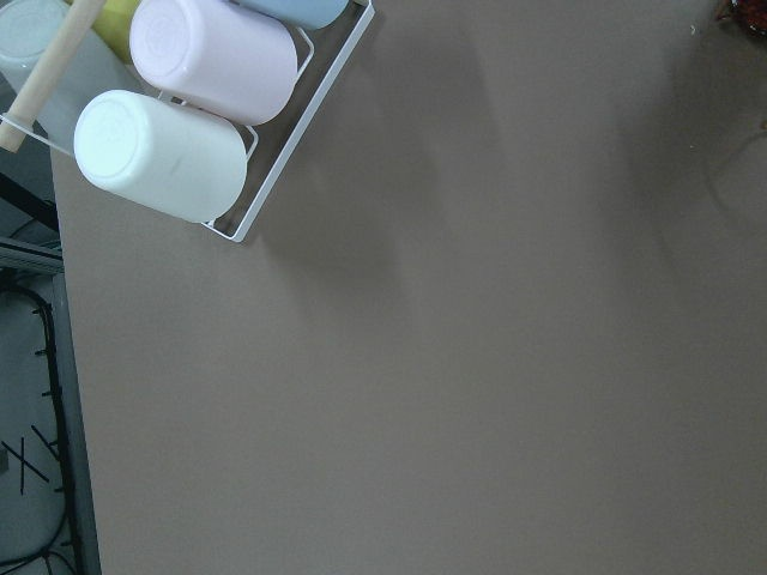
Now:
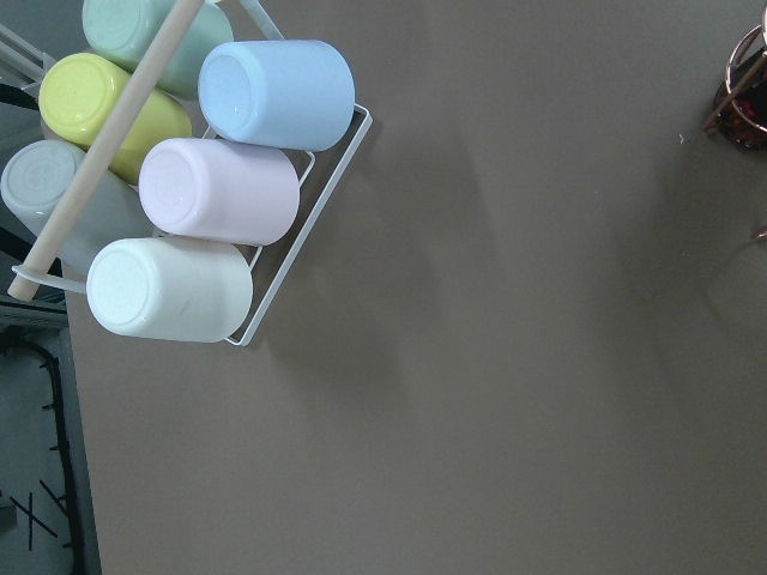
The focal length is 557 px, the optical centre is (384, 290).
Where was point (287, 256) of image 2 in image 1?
[284, 147]
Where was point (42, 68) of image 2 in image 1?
out of view
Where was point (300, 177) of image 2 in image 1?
[299, 65]
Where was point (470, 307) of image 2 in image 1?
[470, 201]
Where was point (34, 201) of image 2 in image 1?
[20, 53]
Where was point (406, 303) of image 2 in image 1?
[405, 198]
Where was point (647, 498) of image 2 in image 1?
[646, 391]
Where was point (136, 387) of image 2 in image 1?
[126, 285]
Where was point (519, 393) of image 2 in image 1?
[518, 287]
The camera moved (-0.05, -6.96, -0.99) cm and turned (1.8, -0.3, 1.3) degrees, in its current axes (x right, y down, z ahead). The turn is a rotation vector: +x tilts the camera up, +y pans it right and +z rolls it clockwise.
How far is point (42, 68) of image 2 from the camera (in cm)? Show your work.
Same point in image 1: out of view, so can't triangulate
Depth ≈ 52.6 cm
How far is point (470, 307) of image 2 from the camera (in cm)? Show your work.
Same point in image 1: (470, 201)
Lens distortion: small
Corrected for the turn = (470, 201) rotated by (-1.8, 0.3, -1.3) degrees = (471, 217)
Shift in y = 217 - 307 = -90 px
Pixels from centre = 217 - 290 = -73 px
Depth = (focal length × move down - pixels from centre × move ahead) / shift = (557 × (-6.96) - (-73) × (-0.99)) / (-90) = (-3876.72 - 72.27) / (-90) = -3948.99 / (-90) = 43.9 cm
